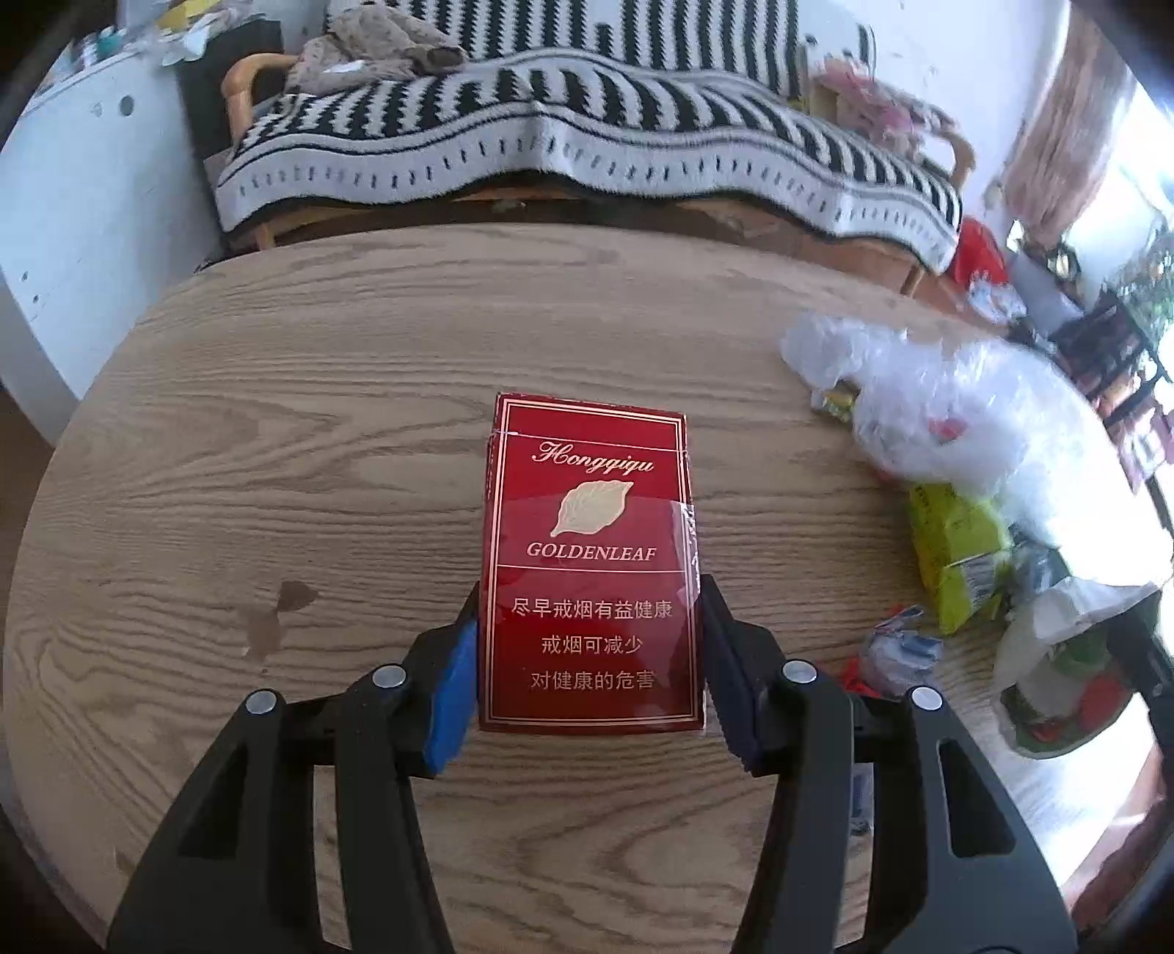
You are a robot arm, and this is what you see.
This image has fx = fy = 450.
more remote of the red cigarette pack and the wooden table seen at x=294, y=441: the wooden table
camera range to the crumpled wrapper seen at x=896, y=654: 13.0 cm
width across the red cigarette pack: 5.8 cm
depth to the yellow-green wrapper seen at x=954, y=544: 14.9 cm
